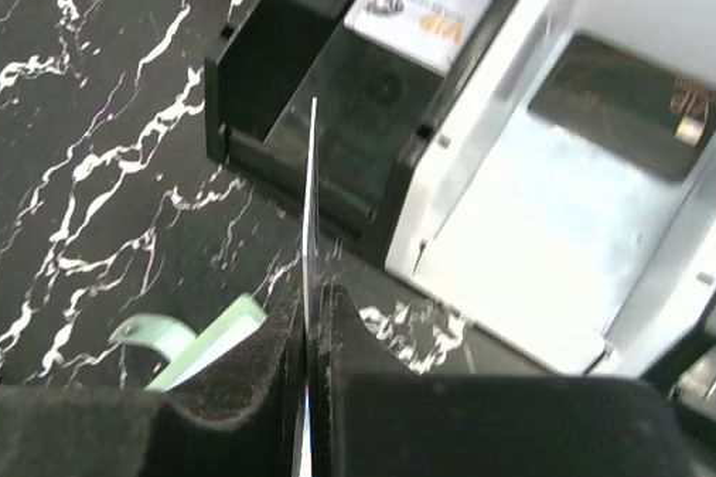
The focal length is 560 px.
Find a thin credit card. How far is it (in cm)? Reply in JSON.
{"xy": [640, 109], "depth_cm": 29.0}
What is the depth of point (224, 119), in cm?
29.6
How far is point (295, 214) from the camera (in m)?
0.33
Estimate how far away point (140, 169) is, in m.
0.36
